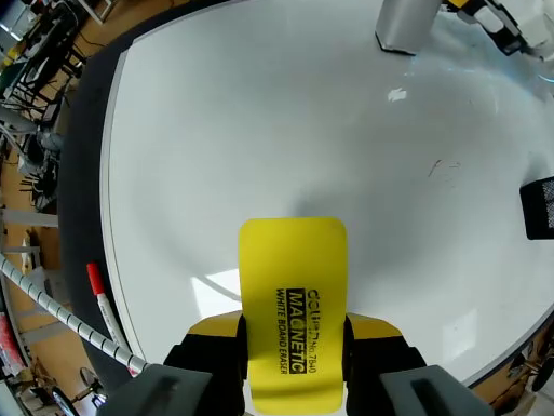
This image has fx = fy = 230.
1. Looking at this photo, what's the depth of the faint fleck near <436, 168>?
17.6 cm
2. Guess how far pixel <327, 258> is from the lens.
9.2 cm
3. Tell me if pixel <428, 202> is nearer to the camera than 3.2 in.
No
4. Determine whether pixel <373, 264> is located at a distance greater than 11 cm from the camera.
Yes
